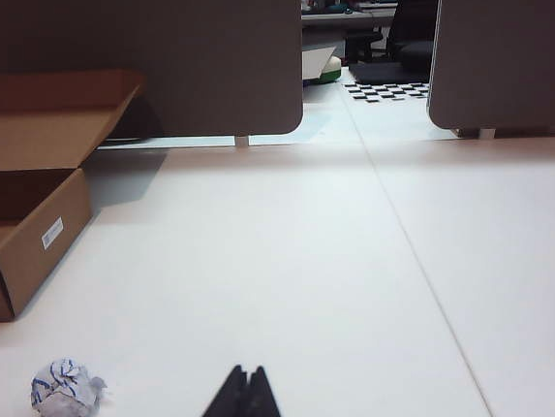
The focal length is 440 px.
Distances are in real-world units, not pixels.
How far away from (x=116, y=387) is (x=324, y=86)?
967 millimetres

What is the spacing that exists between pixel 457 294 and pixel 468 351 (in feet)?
0.216

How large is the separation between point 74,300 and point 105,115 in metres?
0.318

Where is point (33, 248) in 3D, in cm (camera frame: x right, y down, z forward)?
(-21.2, 3.5, 39.2)

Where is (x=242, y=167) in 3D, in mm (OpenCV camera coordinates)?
(-51, -61, 650)

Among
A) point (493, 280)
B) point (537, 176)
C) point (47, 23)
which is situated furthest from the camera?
point (47, 23)

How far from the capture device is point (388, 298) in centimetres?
36.8

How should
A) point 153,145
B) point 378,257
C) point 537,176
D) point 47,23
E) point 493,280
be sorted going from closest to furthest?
point 493,280 → point 378,257 → point 537,176 → point 47,23 → point 153,145

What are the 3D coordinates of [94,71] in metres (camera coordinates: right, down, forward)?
(-0.266, -0.199, 0.655)

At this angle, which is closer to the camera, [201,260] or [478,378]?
[478,378]

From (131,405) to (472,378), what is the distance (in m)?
0.225

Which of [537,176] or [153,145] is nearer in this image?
[537,176]

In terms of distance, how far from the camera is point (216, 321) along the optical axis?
353 millimetres

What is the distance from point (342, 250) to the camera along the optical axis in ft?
1.438

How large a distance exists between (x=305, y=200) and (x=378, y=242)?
0.415 ft

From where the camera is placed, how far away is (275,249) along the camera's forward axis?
445 mm

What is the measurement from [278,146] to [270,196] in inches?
7.44

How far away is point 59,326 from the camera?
1.172 feet

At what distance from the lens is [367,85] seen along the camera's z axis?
1109mm

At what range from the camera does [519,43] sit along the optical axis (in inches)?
25.02

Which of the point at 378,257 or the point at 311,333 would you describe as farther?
the point at 378,257

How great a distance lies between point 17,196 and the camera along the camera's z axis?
51.0cm

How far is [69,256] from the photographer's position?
0.451m
